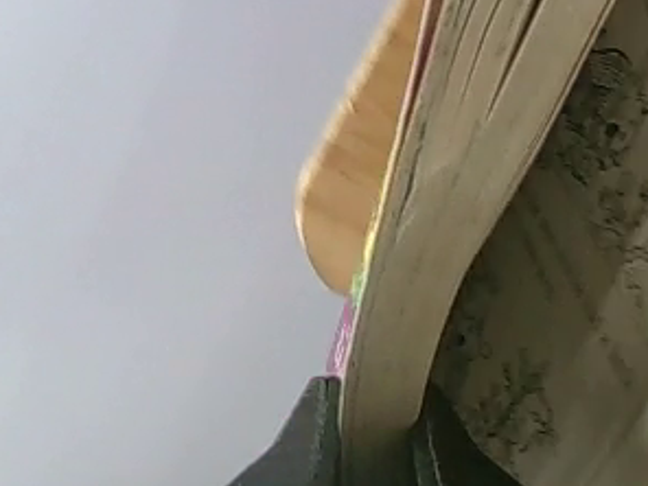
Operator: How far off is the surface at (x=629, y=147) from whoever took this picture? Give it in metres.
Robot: 0.137 metres
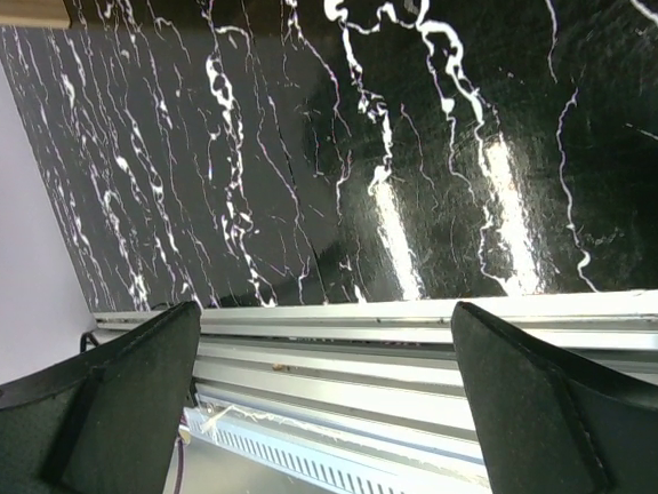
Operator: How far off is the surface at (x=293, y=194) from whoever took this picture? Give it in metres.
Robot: 0.320 metres
